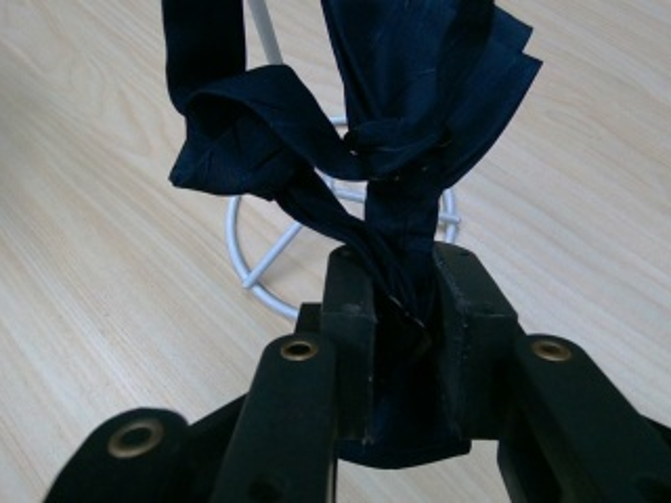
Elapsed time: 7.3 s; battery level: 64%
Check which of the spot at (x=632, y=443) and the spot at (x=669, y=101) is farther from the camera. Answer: It's the spot at (x=669, y=101).
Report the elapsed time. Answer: The elapsed time is 7.3 s.
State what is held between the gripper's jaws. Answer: Dark navy fabric
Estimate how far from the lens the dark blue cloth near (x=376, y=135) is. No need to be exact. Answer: That's 0.09 metres.
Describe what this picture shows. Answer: A black two-jawed gripper pinches a bunched strip of dark navy fabric above a white wire stand on a light wood-grain surface.
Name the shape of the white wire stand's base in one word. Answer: Circular
